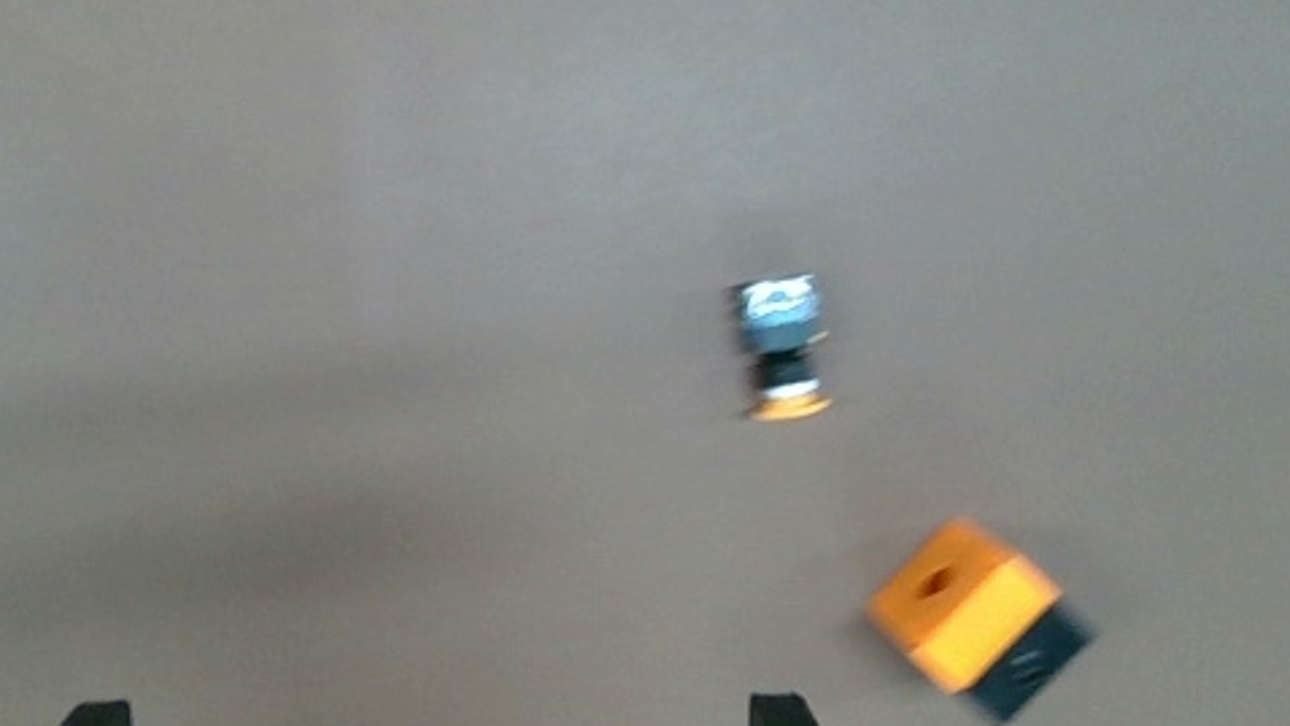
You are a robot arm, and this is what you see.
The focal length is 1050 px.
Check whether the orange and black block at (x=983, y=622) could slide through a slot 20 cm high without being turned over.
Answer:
yes
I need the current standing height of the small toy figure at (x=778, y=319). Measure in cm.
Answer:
approx. 2.4 cm
